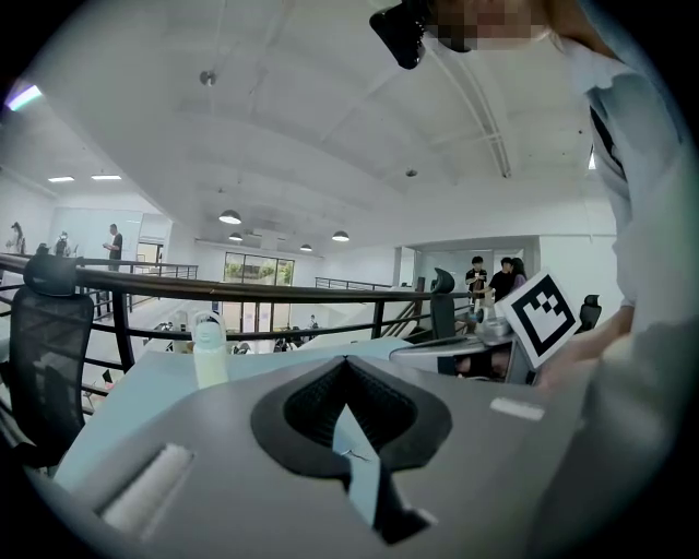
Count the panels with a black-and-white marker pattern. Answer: One
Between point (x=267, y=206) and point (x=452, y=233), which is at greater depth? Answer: point (x=267, y=206)
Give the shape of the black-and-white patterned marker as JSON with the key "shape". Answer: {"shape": "square"}
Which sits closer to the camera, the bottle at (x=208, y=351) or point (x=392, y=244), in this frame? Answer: the bottle at (x=208, y=351)
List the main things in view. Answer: Table, bottle, office chairs, railing, hanging lamps, people, patterned marker, gripper
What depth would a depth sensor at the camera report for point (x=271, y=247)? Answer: 5.82 metres
